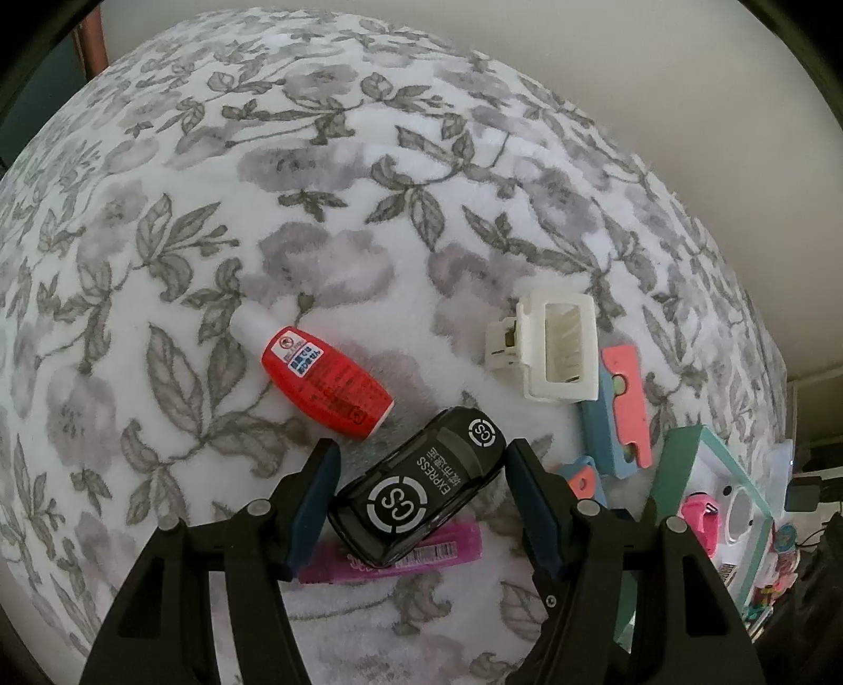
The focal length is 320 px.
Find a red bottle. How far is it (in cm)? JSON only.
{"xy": [314, 374], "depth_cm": 11.5}
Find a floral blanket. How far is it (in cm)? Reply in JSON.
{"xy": [375, 182], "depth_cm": 16.1}
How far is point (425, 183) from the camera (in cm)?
16.8
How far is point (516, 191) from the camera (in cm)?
18.2
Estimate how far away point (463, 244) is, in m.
0.164
